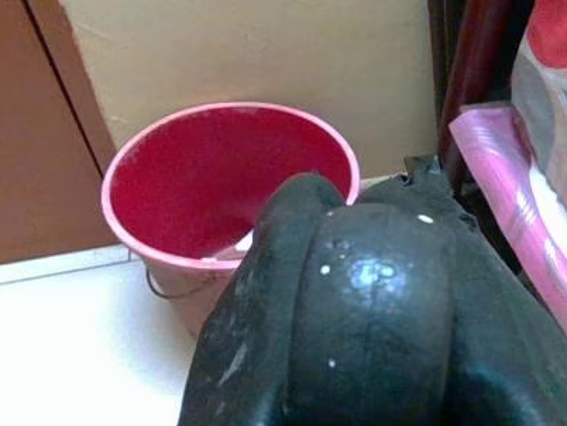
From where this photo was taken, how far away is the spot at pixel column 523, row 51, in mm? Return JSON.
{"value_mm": 540}

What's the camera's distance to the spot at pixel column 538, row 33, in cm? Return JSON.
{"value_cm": 51}

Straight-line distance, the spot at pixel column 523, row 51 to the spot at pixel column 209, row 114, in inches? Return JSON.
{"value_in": 16}

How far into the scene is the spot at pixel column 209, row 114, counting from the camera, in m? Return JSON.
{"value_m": 0.76}

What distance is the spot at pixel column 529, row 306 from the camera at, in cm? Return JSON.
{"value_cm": 7}

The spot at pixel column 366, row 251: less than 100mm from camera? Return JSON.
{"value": true}

